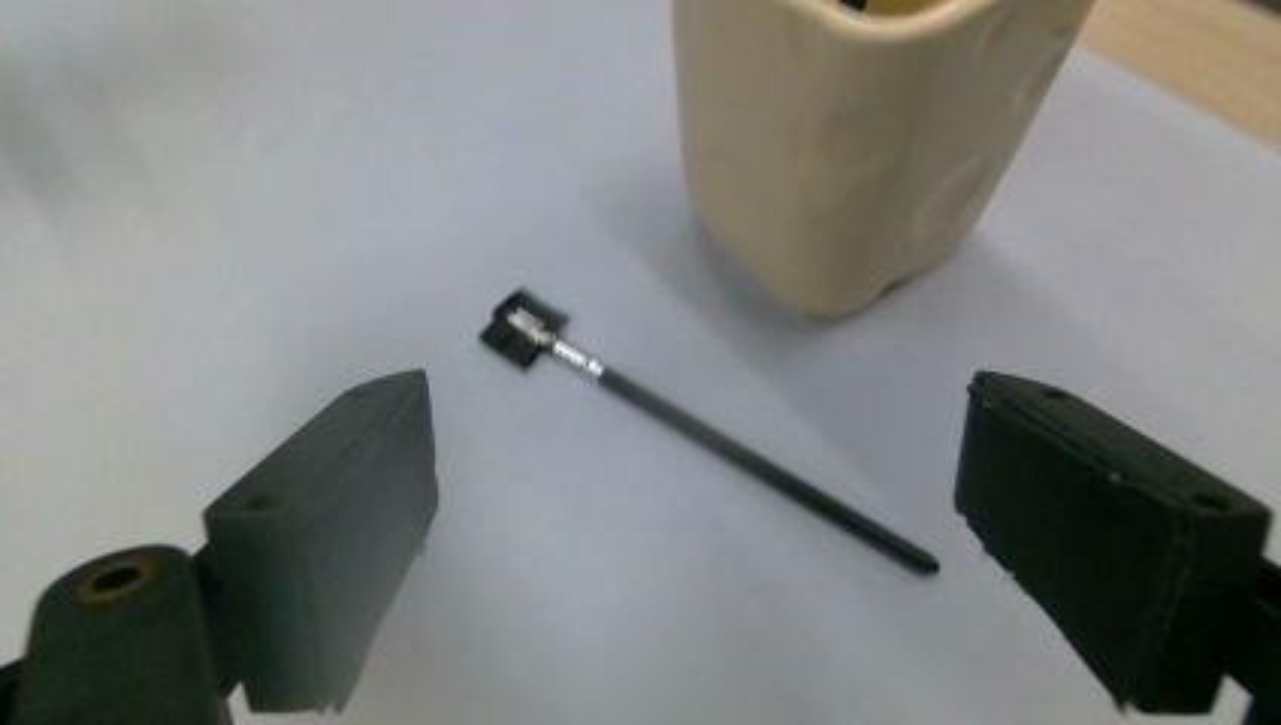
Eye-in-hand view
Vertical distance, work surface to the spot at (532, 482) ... 0.0 in
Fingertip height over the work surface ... 3.6 in
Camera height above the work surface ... 7.6 in
